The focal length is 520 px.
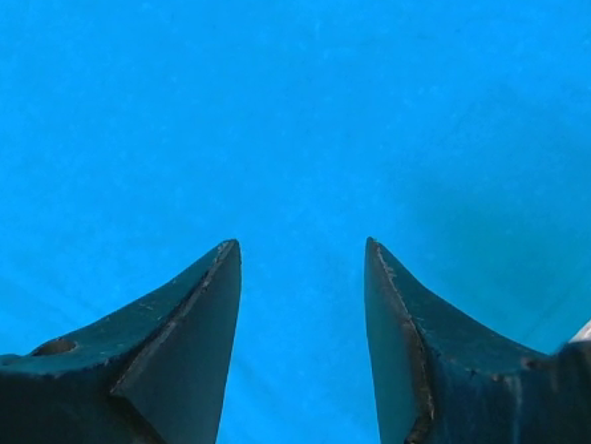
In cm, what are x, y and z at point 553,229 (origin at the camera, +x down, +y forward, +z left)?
(0.4, 25.0, -12.6)

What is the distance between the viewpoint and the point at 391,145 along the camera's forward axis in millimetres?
248

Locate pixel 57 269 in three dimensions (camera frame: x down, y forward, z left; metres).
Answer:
(0.025, 0.285, 0.127)

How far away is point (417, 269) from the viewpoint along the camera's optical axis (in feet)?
0.865

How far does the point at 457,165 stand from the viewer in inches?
9.72

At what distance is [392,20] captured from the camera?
232 millimetres

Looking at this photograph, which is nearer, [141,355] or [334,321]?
[141,355]

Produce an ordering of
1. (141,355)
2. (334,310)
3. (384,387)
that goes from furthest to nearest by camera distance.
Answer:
1. (334,310)
2. (384,387)
3. (141,355)

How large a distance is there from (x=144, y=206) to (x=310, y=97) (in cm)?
10.1

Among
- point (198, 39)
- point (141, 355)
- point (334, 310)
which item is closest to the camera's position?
point (141, 355)

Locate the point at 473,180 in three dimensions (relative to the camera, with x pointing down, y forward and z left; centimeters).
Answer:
(-2.0, 24.8, -8.6)

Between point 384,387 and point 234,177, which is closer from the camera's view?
point 384,387

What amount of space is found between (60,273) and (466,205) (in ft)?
0.705

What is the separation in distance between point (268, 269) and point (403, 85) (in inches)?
4.47

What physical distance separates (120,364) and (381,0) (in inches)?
8.24

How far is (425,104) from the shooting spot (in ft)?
0.790

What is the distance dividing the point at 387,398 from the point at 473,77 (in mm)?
178

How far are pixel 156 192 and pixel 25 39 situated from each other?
96mm

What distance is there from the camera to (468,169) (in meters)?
0.247

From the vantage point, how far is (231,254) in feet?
0.451

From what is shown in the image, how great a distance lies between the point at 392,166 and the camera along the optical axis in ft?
0.823

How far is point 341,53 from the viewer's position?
239mm
